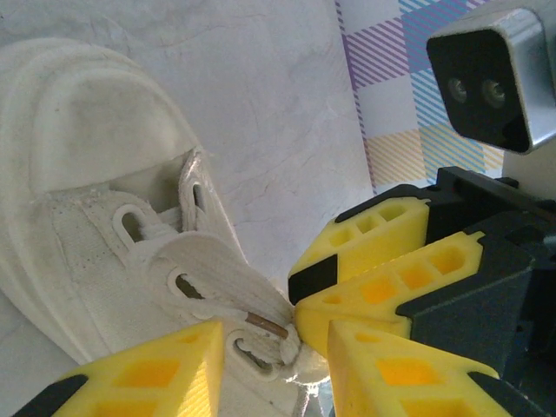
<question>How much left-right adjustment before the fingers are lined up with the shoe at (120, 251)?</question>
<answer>My estimate is 5 cm to the left.</answer>
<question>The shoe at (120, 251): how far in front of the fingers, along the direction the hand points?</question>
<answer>Close to 3 cm.</answer>
